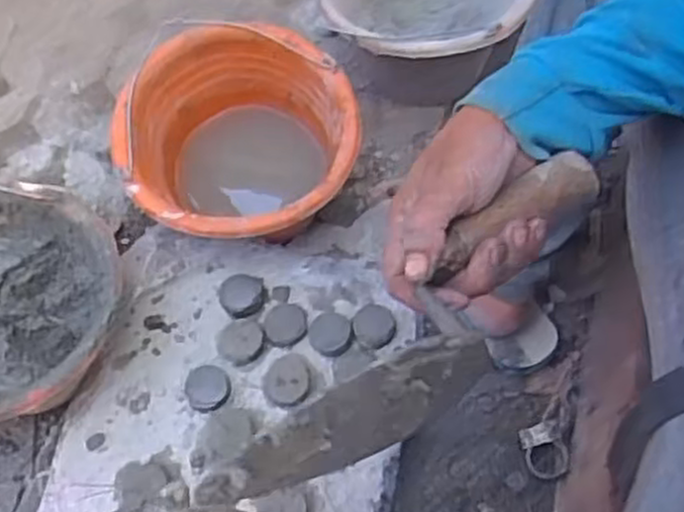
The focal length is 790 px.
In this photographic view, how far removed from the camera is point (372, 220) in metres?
0.905

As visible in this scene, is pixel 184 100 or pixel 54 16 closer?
pixel 184 100

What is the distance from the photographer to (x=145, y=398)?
79.8 cm

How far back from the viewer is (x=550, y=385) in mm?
845

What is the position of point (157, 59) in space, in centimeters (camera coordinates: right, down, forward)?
(-20.1, -21.5, 87.6)

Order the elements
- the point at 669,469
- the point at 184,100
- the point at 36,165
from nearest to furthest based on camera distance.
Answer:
the point at 669,469
the point at 184,100
the point at 36,165

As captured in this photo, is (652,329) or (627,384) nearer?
(652,329)

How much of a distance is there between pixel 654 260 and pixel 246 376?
422 millimetres

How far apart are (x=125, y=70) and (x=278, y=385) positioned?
523 millimetres

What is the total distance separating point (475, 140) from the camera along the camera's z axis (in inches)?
17.20

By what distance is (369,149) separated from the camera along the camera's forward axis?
99.0 centimetres

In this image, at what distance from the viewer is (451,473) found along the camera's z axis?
2.673 feet

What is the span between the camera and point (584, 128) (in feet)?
1.536

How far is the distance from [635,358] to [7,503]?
642mm

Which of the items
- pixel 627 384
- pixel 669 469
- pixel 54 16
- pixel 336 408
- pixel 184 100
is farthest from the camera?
pixel 54 16

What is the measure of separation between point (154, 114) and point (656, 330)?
1.946 ft

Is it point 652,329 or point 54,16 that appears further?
point 54,16

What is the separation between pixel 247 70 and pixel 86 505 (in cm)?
49.4

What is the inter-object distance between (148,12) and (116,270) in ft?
1.645

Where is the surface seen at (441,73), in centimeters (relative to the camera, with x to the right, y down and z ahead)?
(13.0, -23.7, 102.2)

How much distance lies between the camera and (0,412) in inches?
28.09

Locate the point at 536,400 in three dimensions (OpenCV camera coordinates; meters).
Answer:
(0.208, 0.156, 0.842)

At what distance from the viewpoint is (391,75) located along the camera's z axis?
1.023m
